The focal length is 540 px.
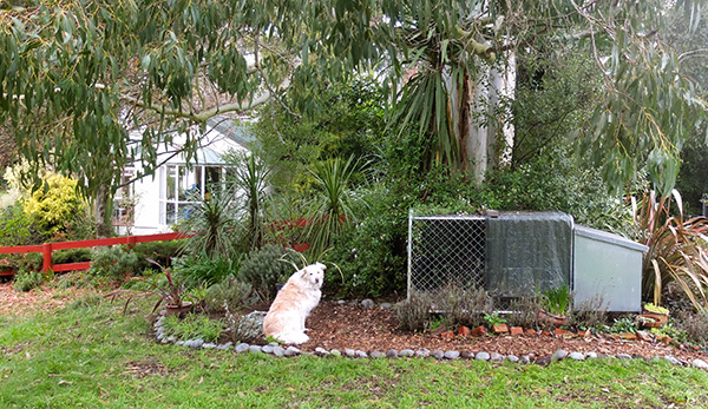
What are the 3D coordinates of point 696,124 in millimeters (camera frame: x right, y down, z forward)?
(2869, -671, 4480)

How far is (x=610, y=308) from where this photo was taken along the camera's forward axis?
17.6 ft

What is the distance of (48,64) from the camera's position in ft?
12.4

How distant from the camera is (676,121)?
13.8 feet

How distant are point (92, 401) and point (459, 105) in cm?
524

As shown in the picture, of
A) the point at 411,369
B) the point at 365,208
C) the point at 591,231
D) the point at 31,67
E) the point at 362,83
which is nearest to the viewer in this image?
the point at 31,67

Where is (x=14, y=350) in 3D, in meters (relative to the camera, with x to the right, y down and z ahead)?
(-3.37, 1.46, 5.32)

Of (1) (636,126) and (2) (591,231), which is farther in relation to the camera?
(2) (591,231)

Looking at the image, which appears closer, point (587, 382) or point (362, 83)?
point (587, 382)

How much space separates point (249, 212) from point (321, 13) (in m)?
4.28

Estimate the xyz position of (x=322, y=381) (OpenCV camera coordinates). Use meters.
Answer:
(-0.24, 1.38, 4.16)

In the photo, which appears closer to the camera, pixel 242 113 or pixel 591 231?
pixel 591 231

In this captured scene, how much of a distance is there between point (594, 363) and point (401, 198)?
2956 millimetres

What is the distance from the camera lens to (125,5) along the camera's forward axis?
4125 mm

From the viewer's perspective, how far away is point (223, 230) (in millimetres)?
7961

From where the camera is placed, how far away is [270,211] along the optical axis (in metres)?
7.94

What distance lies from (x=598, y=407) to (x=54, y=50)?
4.40 m

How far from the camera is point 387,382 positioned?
4.12 m

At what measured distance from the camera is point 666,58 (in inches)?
157

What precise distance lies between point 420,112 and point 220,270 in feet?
11.3

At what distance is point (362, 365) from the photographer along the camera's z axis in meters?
4.46

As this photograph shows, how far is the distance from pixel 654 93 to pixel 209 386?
393 cm

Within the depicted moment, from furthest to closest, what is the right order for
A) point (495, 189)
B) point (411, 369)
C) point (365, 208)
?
point (365, 208)
point (495, 189)
point (411, 369)
